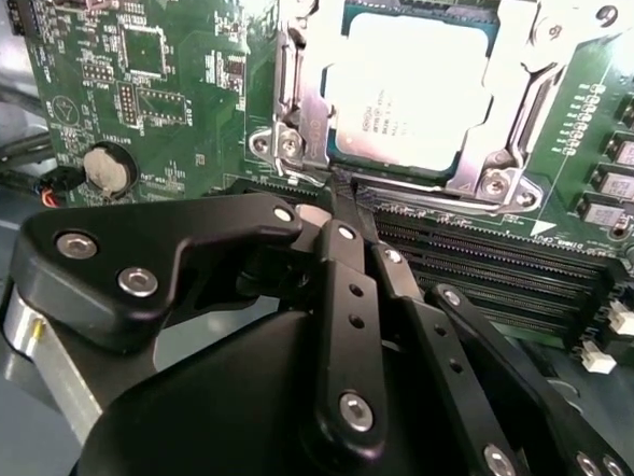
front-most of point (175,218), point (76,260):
point (76,260)
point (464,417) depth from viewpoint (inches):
3
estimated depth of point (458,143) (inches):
5
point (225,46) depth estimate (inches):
6
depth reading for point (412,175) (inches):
6
